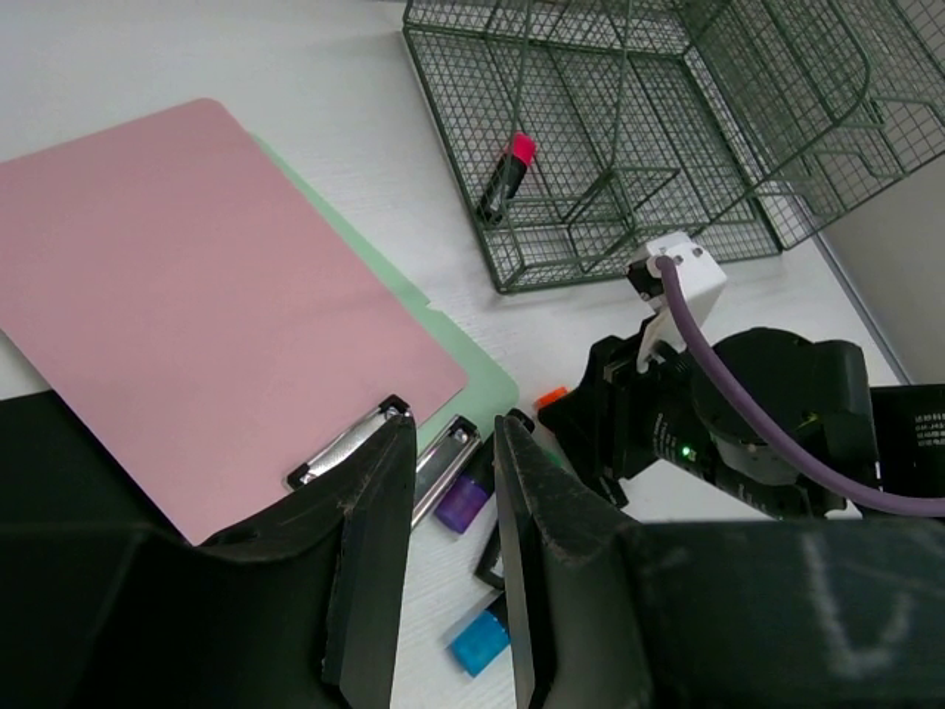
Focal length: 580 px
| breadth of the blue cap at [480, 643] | 1.4 inches |
